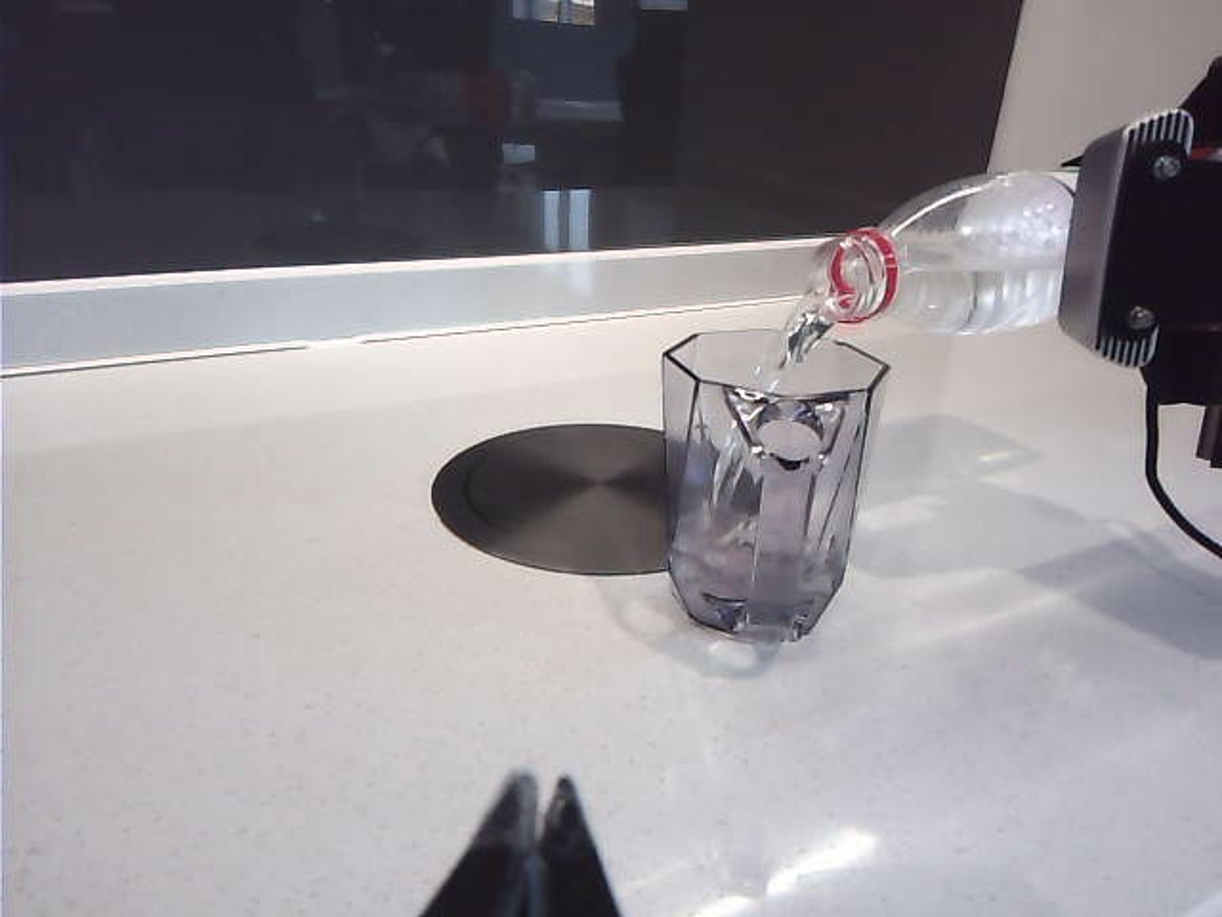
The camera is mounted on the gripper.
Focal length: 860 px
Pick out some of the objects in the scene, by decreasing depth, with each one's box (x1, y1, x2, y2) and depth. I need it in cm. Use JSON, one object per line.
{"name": "black round disc", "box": [432, 424, 666, 575], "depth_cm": 43.6}
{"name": "clear drinking glass", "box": [663, 331, 888, 642], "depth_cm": 29.8}

